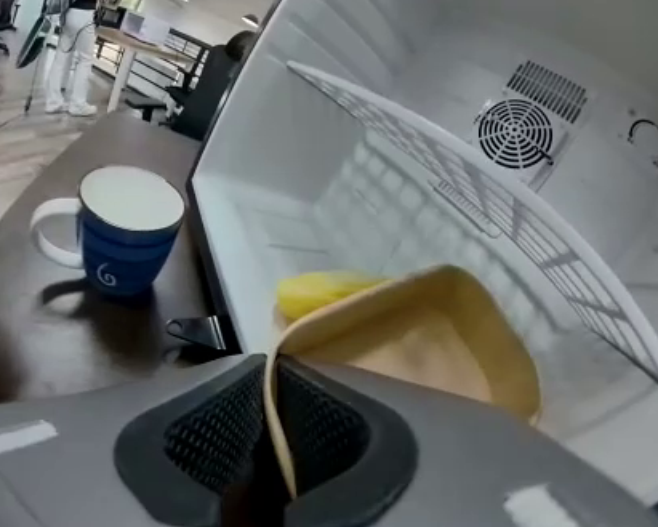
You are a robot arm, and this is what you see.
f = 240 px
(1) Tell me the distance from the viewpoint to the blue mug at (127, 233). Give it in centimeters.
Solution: 11.2 centimeters.
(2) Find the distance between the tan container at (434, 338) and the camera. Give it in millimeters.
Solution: 175 millimeters.
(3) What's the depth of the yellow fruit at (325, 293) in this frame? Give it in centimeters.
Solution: 19.1 centimeters.
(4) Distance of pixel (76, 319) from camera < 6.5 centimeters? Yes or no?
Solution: No.
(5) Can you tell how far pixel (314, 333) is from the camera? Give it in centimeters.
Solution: 12.5 centimeters.
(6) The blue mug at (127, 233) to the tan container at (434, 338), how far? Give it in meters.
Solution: 0.218 meters.
